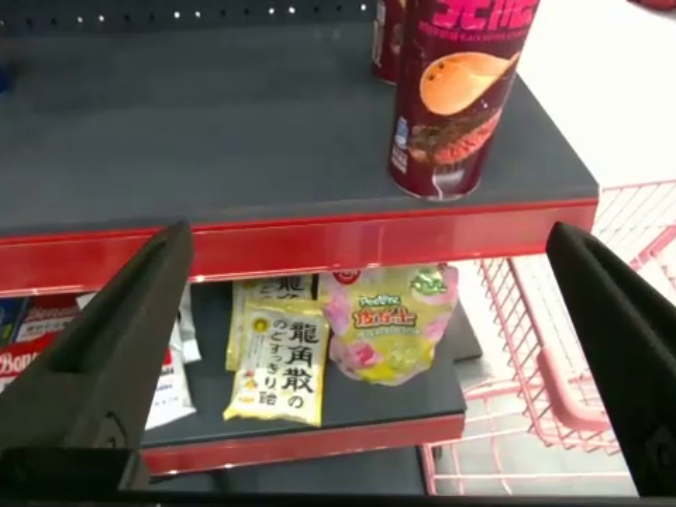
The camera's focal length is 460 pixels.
* **range to the spot at [675, 130]:** 211.1 cm
* **range to the spot at [78, 161]:** 33.0 cm
* **range to the spot at [326, 380]:** 66.4 cm
* **range to the spot at [571, 72]:** 234.8 cm
* **range to the spot at [534, 152]:** 34.4 cm
* **range to the spot at [337, 200]:** 30.1 cm
